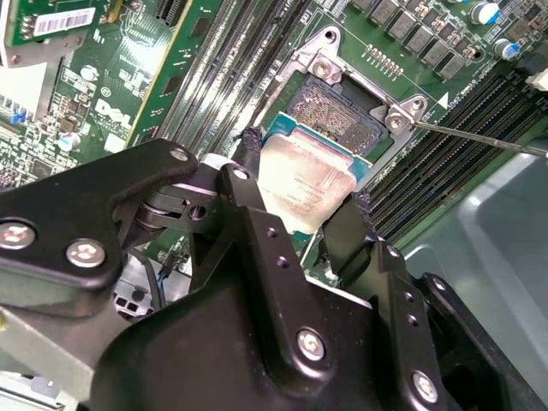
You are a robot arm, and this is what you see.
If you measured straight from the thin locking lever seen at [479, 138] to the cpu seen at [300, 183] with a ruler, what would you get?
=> 0.072m
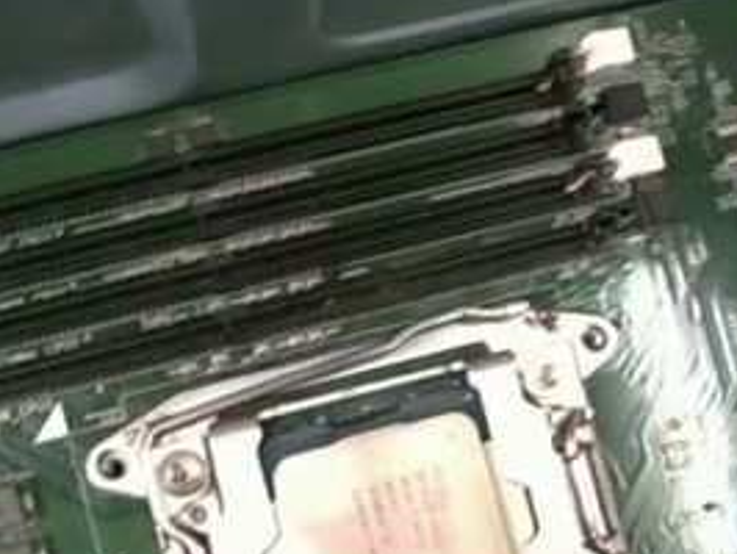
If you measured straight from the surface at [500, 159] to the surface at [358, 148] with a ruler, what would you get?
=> 0.027m
